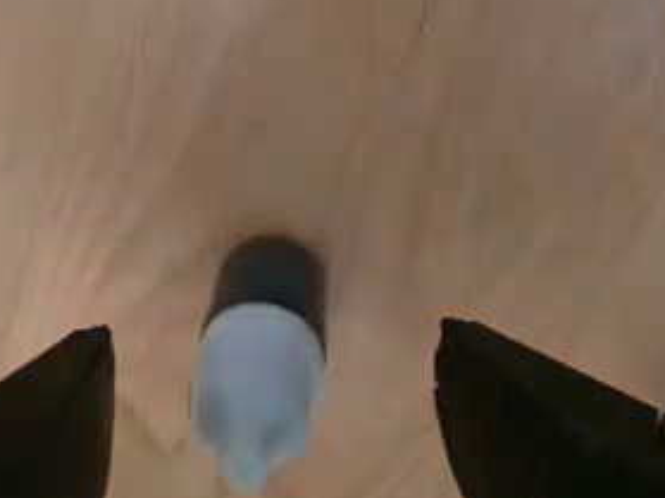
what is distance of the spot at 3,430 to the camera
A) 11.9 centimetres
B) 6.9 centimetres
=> B) 6.9 centimetres
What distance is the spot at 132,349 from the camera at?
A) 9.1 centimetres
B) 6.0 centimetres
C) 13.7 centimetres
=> C) 13.7 centimetres
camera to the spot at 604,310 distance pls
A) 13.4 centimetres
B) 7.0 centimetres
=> A) 13.4 centimetres
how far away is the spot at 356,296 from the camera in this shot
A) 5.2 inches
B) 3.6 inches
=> A) 5.2 inches
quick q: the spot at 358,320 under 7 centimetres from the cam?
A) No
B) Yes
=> A) No
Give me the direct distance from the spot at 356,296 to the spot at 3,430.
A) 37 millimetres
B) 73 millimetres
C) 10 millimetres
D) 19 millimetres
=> B) 73 millimetres
